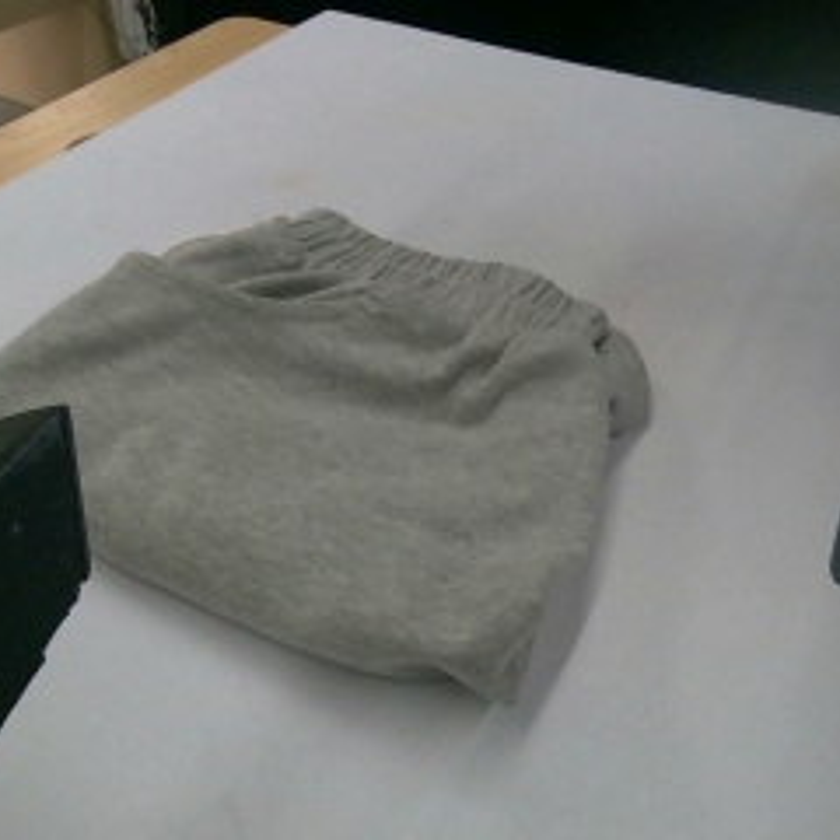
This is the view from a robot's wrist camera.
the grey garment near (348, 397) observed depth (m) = 0.29
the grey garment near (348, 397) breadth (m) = 0.21
